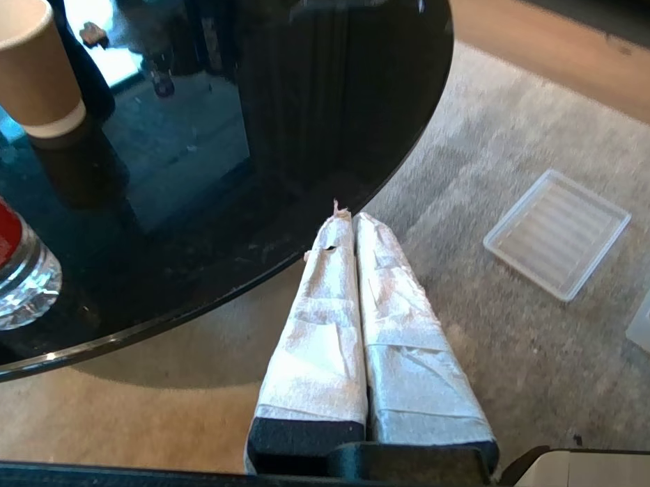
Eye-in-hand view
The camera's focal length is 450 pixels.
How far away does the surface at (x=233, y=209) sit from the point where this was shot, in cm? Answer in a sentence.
From where the picture was taken, the surface at (x=233, y=209) is about 36.1 cm away.

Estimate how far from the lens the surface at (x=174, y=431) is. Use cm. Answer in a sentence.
The camera sees the surface at (x=174, y=431) at a depth of 66.5 cm.

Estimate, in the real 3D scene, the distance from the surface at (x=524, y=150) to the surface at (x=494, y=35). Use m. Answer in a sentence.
The direct distance between the surface at (x=524, y=150) and the surface at (x=494, y=35) works out to 0.455 m.

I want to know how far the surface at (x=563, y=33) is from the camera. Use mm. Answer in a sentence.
The surface at (x=563, y=33) lies at roughly 1308 mm from the camera.

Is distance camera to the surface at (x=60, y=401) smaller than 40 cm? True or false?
False

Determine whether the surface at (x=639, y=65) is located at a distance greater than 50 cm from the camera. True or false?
True

